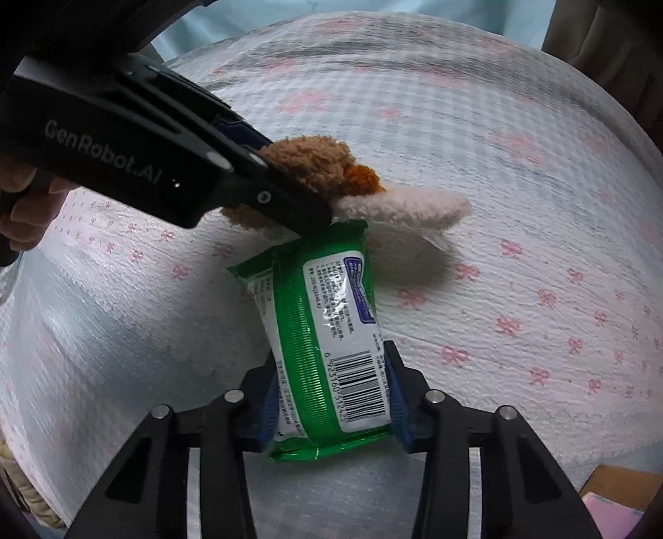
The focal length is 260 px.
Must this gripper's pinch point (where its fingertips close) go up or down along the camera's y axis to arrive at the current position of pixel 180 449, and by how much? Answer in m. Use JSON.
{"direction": "down", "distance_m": 0.022}

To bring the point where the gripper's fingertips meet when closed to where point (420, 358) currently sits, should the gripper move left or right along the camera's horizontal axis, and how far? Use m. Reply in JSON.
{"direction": "right", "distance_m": 0.051}

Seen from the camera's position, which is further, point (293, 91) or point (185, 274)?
point (293, 91)

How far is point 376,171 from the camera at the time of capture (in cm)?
17.9

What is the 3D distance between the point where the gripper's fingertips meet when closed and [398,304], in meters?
0.049

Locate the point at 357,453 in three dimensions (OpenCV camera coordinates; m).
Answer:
(0.015, 0.096, 0.120)

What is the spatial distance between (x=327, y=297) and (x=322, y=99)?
0.733 feet

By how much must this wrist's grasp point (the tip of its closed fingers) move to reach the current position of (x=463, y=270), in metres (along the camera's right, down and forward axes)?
(0.084, -0.044, 0.019)

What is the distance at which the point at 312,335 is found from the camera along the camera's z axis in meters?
0.110

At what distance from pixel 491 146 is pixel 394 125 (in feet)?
0.298

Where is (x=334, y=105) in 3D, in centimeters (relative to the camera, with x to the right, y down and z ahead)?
(0.3, -17.8, 21.1)

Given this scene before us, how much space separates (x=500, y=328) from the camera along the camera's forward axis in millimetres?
133

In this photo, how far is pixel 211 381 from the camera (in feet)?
0.488

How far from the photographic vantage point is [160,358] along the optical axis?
15.9 centimetres

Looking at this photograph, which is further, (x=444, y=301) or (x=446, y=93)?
(x=446, y=93)

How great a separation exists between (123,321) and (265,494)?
18.7 cm

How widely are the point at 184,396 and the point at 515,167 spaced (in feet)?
1.050

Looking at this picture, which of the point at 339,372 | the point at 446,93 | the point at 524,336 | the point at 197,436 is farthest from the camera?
the point at 446,93

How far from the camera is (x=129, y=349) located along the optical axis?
0.540 ft

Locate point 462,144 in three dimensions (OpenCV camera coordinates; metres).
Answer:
(0.114, -0.119, 0.175)

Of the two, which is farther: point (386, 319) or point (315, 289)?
point (386, 319)

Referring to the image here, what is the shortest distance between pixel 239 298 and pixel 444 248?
13.7cm

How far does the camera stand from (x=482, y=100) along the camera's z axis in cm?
18.5

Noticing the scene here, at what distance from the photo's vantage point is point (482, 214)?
156mm

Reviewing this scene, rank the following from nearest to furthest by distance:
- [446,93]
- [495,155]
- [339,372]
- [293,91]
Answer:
1. [339,372]
2. [495,155]
3. [446,93]
4. [293,91]

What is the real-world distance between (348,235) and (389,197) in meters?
0.031

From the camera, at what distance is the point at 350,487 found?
114 mm
